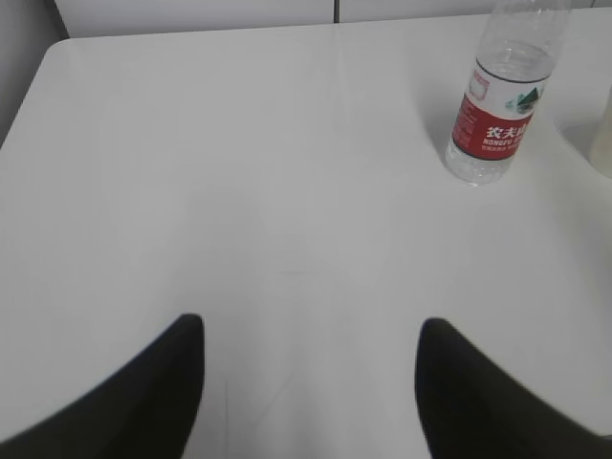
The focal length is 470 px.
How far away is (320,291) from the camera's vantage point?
39.0 centimetres

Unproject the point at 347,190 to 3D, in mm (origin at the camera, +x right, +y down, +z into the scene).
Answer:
(41, -23, 463)

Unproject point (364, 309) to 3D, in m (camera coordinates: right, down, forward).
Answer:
(0.047, 0.077, 0.378)

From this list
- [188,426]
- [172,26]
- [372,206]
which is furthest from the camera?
[172,26]

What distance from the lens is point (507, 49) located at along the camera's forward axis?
1.221 ft

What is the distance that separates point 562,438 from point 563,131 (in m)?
0.520

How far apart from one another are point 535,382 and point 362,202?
206 millimetres

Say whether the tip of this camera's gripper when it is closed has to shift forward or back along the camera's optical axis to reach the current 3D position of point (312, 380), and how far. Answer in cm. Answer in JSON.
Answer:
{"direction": "forward", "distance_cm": 22.2}

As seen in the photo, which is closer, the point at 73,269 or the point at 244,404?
the point at 244,404

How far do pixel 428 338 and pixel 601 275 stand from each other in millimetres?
361

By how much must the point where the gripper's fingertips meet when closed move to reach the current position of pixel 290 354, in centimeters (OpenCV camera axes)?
(-1.4, 7.4, 23.5)

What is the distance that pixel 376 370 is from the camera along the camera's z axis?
0.346m

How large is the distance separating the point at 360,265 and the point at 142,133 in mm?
288

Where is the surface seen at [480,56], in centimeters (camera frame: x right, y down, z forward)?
(14.3, -12.9, 39.0)

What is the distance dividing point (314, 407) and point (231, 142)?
0.292m

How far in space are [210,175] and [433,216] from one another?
0.224 meters

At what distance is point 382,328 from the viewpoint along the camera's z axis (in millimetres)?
367

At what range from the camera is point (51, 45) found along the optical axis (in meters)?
0.699

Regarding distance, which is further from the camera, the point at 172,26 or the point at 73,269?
the point at 172,26

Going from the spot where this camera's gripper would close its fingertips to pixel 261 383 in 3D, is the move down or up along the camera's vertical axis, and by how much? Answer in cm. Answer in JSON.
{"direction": "down", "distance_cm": 9.1}

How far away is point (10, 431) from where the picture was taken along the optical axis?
0.322 m

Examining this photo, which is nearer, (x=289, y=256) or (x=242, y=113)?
(x=289, y=256)

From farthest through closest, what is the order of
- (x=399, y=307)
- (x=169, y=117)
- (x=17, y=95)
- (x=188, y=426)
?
(x=17, y=95)
(x=169, y=117)
(x=399, y=307)
(x=188, y=426)

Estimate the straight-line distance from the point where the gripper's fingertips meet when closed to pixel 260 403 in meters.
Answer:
0.237

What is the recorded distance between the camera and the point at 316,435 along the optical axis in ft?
1.044

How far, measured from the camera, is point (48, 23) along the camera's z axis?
2.272 feet

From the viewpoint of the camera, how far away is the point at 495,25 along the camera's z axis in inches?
14.86
